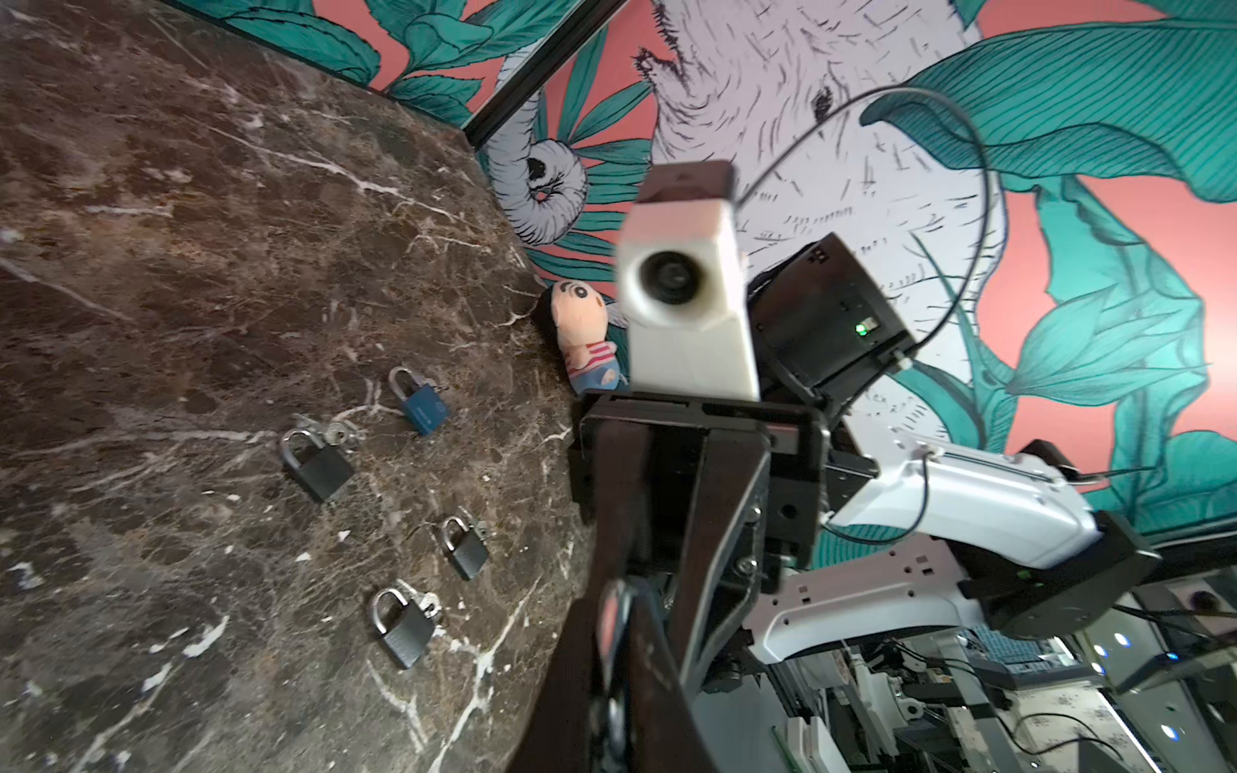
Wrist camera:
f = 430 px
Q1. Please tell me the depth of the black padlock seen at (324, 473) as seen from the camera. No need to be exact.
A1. About 31 cm

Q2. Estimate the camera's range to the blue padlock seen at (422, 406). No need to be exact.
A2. About 40 cm

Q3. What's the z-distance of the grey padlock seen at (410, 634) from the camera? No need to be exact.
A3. About 31 cm

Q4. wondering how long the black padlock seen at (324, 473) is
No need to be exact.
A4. About 5 cm

